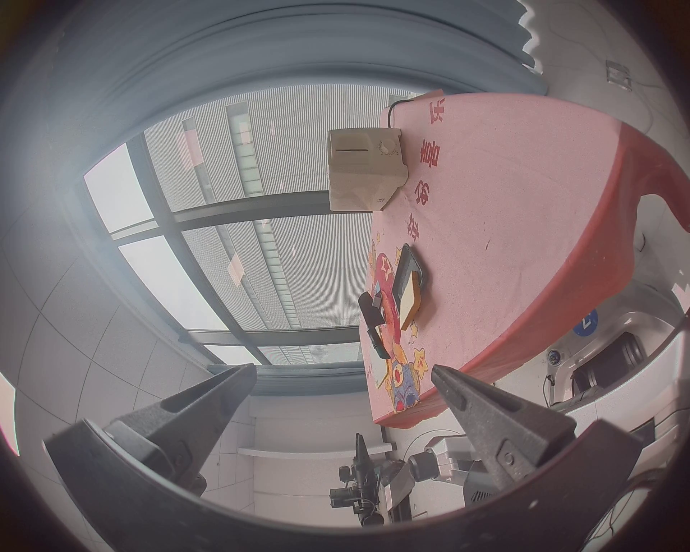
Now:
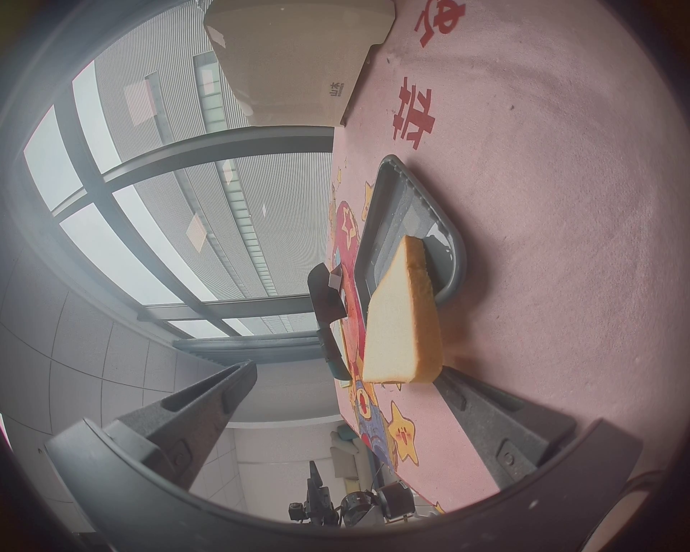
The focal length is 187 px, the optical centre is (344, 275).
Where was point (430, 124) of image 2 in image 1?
[418, 235]
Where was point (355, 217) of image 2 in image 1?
[391, 263]
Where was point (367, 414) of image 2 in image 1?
[400, 382]
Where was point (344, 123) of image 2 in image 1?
[382, 210]
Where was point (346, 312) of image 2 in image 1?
[384, 320]
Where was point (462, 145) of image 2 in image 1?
[425, 245]
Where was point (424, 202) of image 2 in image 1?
[415, 261]
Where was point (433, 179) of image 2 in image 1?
[419, 253]
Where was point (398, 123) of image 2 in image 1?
[409, 228]
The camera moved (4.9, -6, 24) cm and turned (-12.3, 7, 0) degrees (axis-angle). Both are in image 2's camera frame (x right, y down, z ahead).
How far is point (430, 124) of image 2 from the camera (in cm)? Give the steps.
Match in image 1: (418, 235)
Lens distortion: too large to triangulate
Depth ≈ 8.2 cm
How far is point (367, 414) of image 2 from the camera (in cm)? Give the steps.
Match in image 1: (400, 382)
Lens distortion: too large to triangulate
Depth ≈ 27.9 cm
